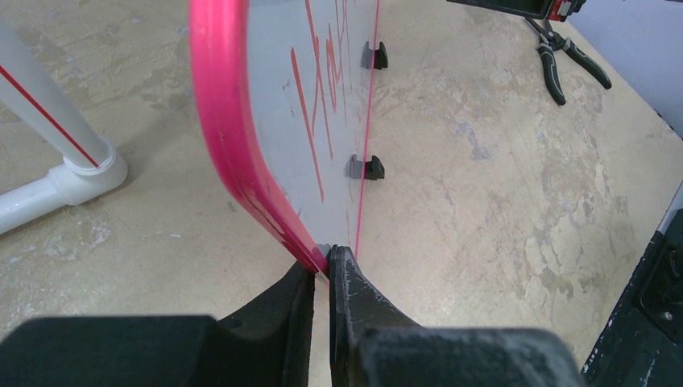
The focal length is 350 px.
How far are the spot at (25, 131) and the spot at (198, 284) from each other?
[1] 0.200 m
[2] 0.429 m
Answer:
[1] 0.200 m
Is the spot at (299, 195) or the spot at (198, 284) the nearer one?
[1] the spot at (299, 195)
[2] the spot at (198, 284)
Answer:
[1] the spot at (299, 195)
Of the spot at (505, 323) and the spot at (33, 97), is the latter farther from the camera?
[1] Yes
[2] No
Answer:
[2] No
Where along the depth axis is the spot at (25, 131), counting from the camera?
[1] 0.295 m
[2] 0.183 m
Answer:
[1] 0.295 m
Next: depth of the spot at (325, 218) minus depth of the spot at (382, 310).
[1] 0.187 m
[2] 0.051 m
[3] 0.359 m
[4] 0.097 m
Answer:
[2] 0.051 m
